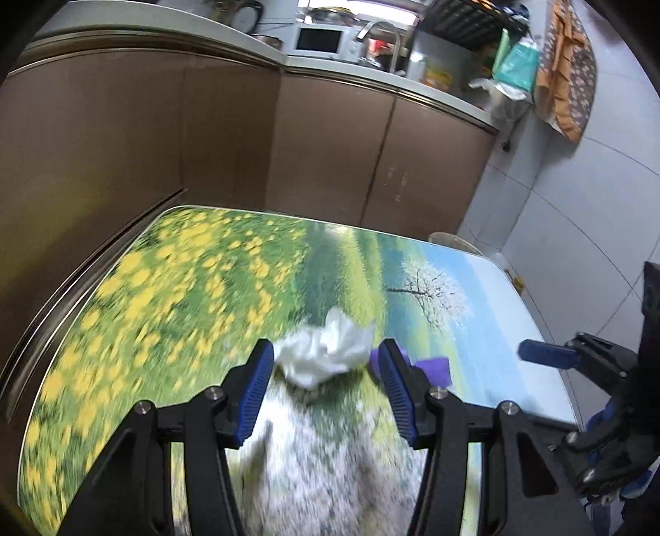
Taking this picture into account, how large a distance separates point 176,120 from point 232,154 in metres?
0.301

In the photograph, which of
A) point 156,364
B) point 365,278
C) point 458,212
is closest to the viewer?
point 156,364

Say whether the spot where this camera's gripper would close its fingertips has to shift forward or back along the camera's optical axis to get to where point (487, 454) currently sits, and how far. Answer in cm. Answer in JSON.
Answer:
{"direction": "back", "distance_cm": 7.5}

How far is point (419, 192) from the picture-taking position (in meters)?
0.996

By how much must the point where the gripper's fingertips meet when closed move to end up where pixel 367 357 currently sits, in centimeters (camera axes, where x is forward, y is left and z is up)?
(3.6, -2.8, -2.0)

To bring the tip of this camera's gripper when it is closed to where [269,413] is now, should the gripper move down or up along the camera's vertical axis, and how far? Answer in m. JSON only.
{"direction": "down", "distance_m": 0.062}

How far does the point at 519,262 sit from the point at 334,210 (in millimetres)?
822

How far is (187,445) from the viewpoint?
5.0 cm

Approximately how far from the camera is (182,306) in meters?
0.211

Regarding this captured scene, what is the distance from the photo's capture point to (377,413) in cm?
17.2

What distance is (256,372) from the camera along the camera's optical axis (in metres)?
0.093

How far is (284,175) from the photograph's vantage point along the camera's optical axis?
1.033 m

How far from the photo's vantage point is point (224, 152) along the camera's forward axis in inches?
23.70

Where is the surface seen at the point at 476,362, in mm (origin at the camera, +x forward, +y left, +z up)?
(223, -158, -90)

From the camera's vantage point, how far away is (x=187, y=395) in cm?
15.1

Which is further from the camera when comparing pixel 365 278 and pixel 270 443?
pixel 365 278

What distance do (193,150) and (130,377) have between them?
498 mm

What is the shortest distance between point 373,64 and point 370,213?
34.65 inches

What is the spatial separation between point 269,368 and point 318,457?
3.38 inches

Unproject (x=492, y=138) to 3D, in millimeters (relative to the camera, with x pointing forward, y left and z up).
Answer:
(772, -692, 579)

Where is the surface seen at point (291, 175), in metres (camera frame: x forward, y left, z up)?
(1.026, 0.150, 0.442)

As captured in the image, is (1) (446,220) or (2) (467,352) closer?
(2) (467,352)

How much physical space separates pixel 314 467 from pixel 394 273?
0.788 ft

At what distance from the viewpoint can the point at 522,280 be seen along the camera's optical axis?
2.048 ft

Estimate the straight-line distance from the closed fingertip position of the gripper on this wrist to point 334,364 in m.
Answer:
0.036

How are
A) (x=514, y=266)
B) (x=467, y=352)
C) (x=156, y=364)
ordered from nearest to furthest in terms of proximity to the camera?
(x=156, y=364)
(x=467, y=352)
(x=514, y=266)

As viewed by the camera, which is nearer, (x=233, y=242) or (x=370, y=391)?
(x=370, y=391)
